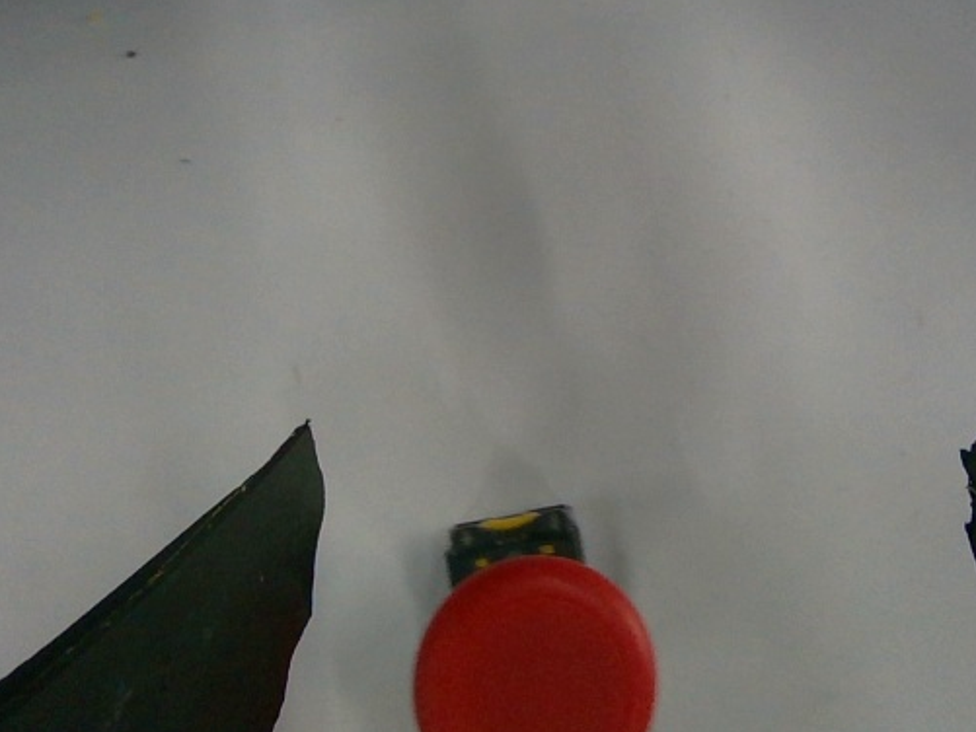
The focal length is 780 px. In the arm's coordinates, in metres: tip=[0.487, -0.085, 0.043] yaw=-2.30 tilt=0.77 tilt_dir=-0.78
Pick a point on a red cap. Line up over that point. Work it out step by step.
Red cap: pixel (538, 660)
Where the gripper would land: (593, 481)
Error right in the image ≈ -0.014 m
Error up in the image ≈ -0.027 m
Image right, in the arm's axes = (cos(yaw), sin(yaw)) = (cos(-2.30), sin(-2.30)) = (-0.666, -0.746)
Image up, in the arm's axes = (-sin(yaw), cos(yaw)) = (0.746, -0.666)
Move = error right × image right + error up × image up = -0.014 × (-0.666, -0.746) + (-0.027) × (0.746, -0.666) = (-0.011, 0.028) m
Target = tip + move = (0.487, -0.085) + (-0.011, 0.028) = (0.476, -0.057) m
Length of the move = √((-0.011)² + 0.028²) = 0.030 m
Lined up already (within 0.02 m)? 0.030 ≥ 0.02, so no
